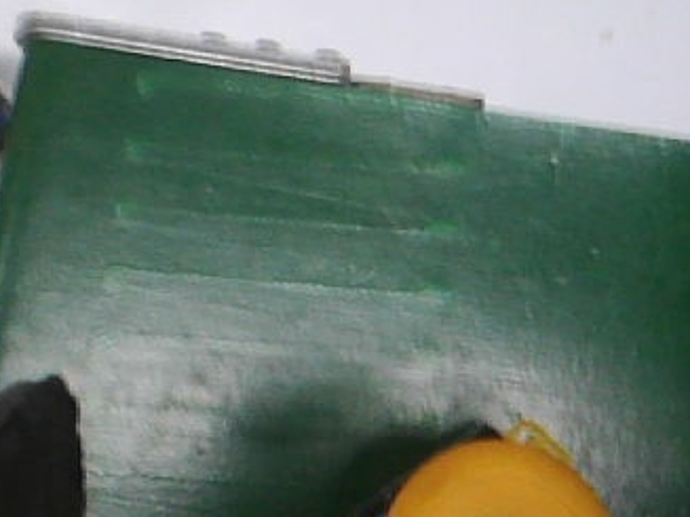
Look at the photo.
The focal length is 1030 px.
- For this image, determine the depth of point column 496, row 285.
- roughly 0.239 m
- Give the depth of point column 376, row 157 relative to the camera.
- roughly 0.243 m
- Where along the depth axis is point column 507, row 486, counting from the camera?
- roughly 0.158 m
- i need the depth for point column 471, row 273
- roughly 0.240 m
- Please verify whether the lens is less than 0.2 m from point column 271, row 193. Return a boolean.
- false
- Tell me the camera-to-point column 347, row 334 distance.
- roughly 0.238 m
